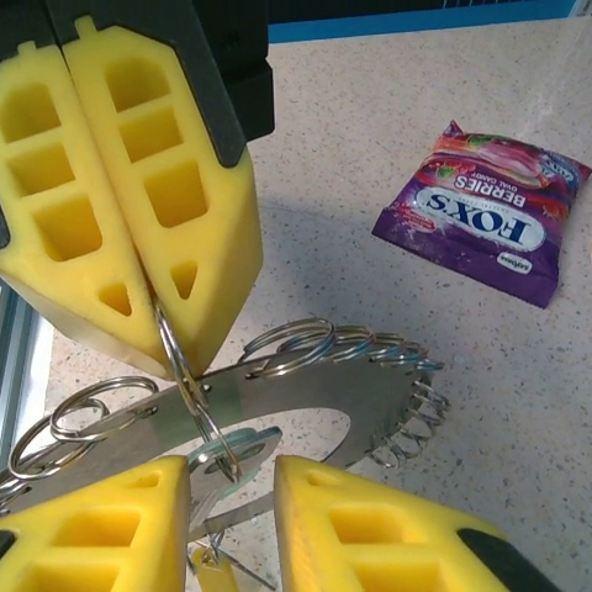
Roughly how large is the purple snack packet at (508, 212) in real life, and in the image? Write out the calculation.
Real size ≈ 11.9 cm
Opposite edges: (415, 174), (562, 235)
Size in the image = √((562 − 415)² + (235 − 174)²) = 159 px
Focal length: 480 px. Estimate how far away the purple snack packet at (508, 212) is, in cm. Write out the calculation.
Distance from the camera = focal length × real size ÷ size in the image = 480 × 11.9 ÷ 159 = 35.9 cm
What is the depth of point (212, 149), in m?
0.087
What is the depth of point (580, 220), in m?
0.399
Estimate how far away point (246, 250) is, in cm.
9.1
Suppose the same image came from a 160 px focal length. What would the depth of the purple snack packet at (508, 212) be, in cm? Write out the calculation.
Distance from the camera = focal length × real size ÷ size in the image = 160 × 11.9 ÷ 159 = 12.0 cm
